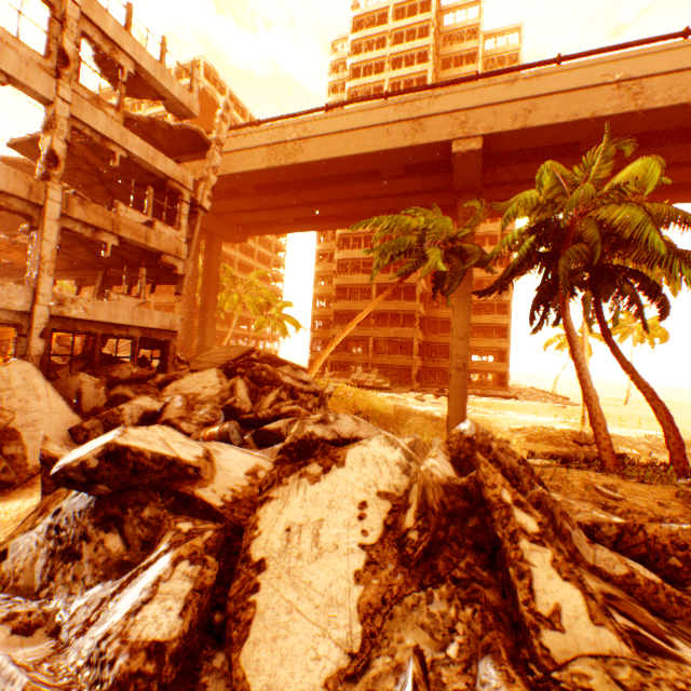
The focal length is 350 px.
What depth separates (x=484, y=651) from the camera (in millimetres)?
2139

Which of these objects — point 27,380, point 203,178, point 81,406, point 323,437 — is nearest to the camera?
point 323,437

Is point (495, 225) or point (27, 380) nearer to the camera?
point (27, 380)

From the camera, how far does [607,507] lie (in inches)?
175

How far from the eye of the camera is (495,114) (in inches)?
752

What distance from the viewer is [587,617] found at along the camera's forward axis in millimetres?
2031

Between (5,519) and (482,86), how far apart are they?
2545cm

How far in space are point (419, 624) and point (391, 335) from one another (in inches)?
1419

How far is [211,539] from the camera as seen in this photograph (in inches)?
132

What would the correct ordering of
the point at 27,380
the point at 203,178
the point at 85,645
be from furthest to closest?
1. the point at 203,178
2. the point at 27,380
3. the point at 85,645

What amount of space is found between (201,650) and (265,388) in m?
8.84

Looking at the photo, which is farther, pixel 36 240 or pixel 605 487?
pixel 36 240

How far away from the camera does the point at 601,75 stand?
56.7ft

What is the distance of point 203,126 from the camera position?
5638 cm

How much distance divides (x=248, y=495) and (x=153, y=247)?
12.0 meters

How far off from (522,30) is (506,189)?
123 feet

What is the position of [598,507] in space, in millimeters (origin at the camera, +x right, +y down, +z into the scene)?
(3263, 2094, 4453)

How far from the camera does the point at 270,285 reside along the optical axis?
64.2 meters

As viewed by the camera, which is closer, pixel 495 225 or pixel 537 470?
pixel 537 470

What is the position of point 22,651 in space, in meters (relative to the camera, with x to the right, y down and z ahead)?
(-2.41, 2.28, 2.57)

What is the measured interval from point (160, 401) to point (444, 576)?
337 inches

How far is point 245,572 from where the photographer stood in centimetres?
298

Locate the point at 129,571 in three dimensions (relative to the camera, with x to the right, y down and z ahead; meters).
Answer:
(-2.05, 2.14, 3.27)
